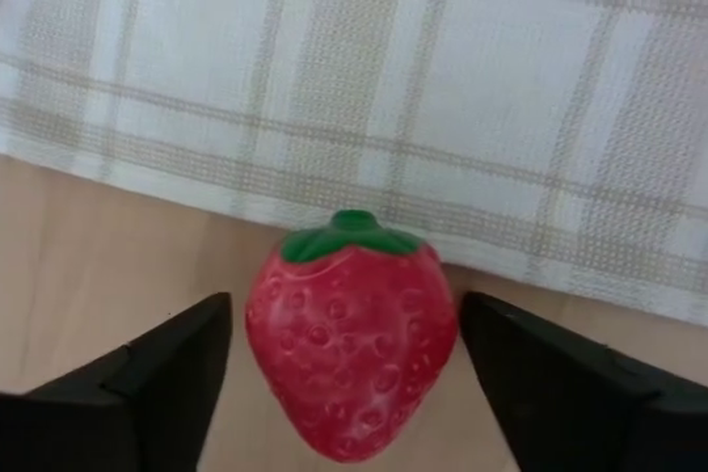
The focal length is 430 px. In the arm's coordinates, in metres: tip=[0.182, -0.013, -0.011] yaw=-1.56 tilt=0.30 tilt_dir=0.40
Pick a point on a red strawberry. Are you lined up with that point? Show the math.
Red strawberry: pixel (353, 319)
Where the gripper would land: (339, 314)
Error right in the image ≈ 0.004 m
Error up in the image ≈ 0.010 m
Image right, in the arm's axes = (cos(yaw), sin(yaw)) = (cos(-1.56), sin(-1.56)) = (0.011, -1.000)
Image up, in the arm's axes = (-sin(yaw), cos(yaw)) = (1.000, 0.011)
Move = error right × image right + error up × image up = 0.004 × (0.011, -1.000) + 0.010 × (1.000, 0.011) = (0.010, -0.004) m
New position = tip + move = (0.182, -0.013) + (0.010, -0.004) = (0.192, -0.017) m
Length of the move = √(0.010² + (-0.004)²) = 0.011 m
Lined up (within 0.02 m)? 0.011 < 0.02, so yes
